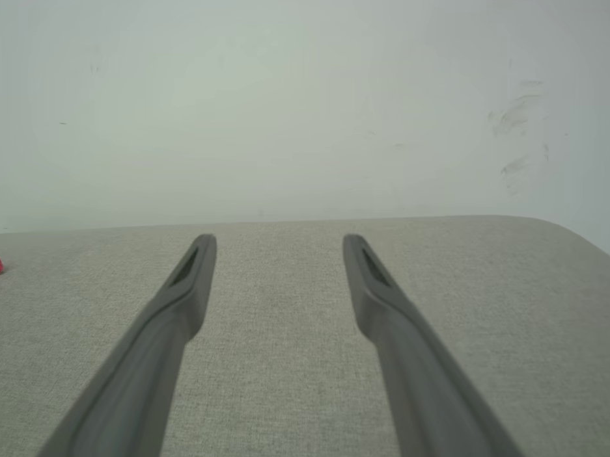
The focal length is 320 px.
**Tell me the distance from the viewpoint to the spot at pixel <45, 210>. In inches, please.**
26.8

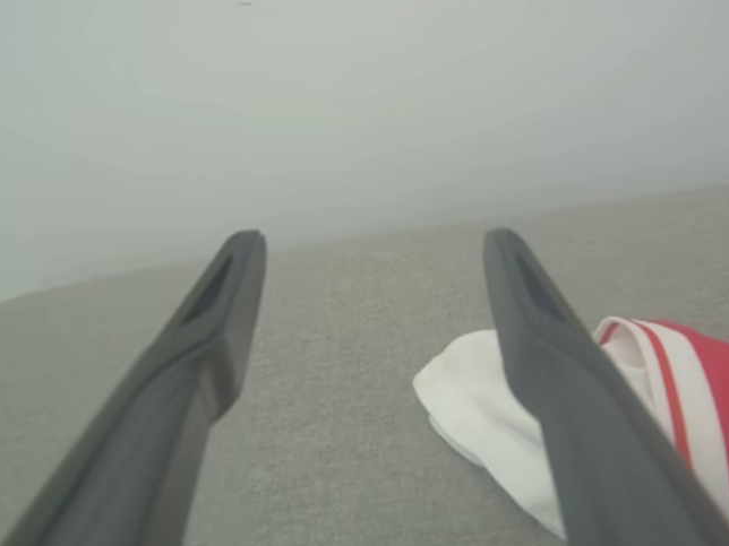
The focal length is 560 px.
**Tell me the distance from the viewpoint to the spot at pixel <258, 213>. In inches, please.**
23.3

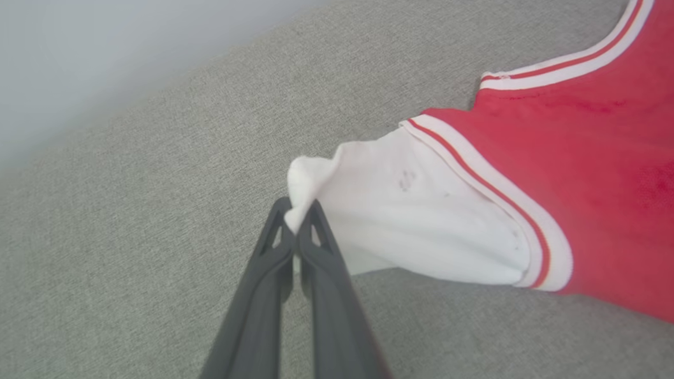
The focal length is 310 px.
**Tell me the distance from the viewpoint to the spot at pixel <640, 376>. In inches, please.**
6.2

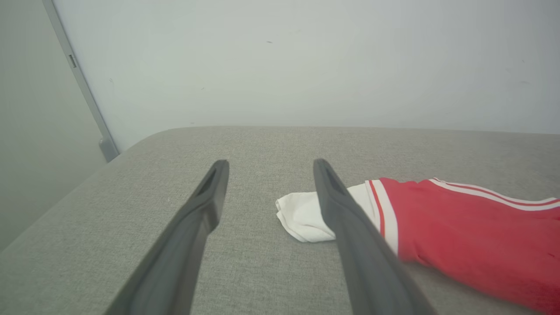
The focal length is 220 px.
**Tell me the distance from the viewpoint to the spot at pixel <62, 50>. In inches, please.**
23.5

